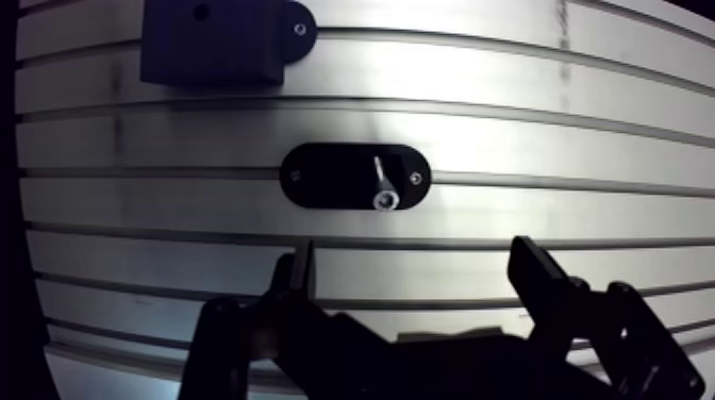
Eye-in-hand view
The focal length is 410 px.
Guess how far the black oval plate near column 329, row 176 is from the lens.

27.3 cm.

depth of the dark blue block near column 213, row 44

20.2 cm.

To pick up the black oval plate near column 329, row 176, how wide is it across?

4.5 cm.

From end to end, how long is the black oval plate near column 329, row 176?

10.4 cm.

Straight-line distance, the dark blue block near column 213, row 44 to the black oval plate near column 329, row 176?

11.6 cm.

